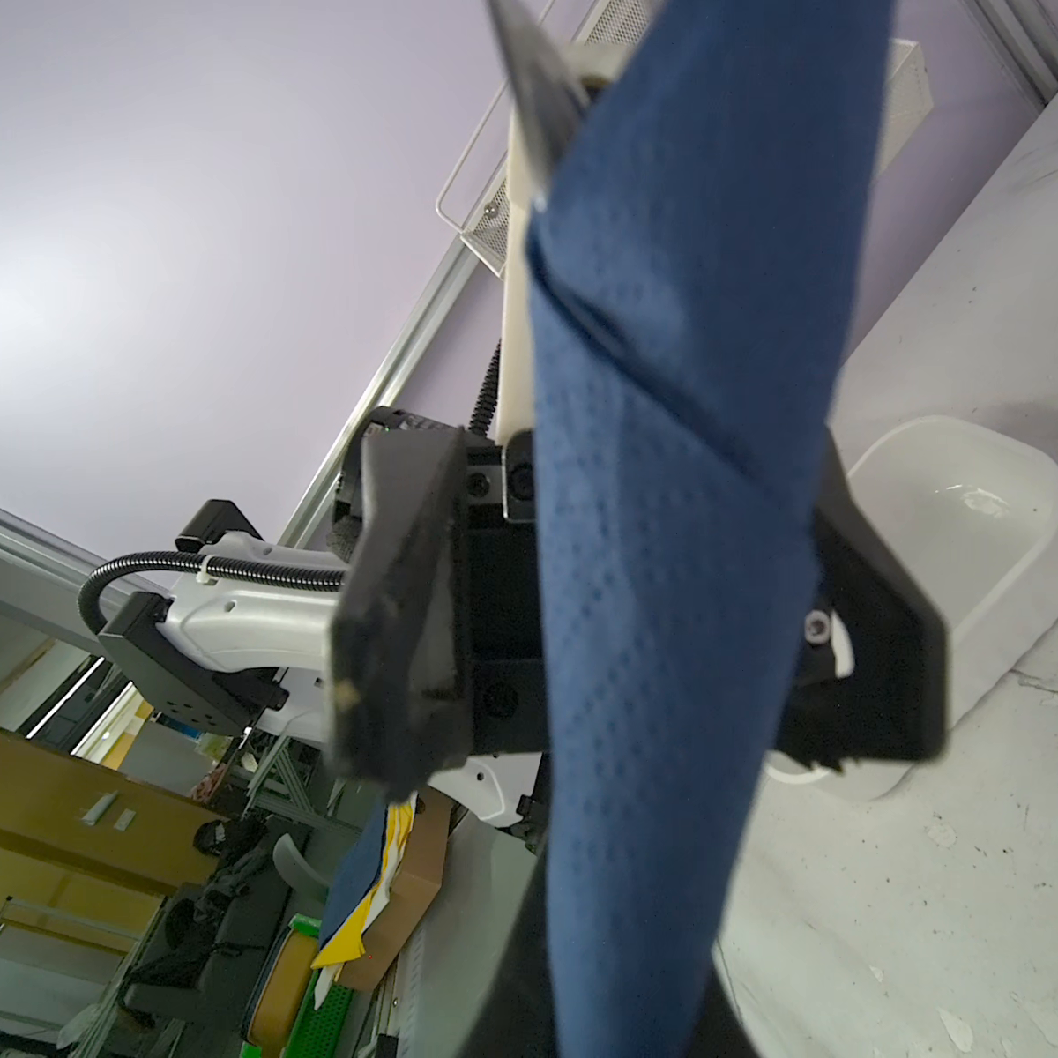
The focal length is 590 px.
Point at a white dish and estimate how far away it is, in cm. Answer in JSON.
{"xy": [957, 494], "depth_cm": 42.7}
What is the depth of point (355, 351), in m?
0.627
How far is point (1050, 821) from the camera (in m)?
0.301
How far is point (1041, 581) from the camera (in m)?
0.319
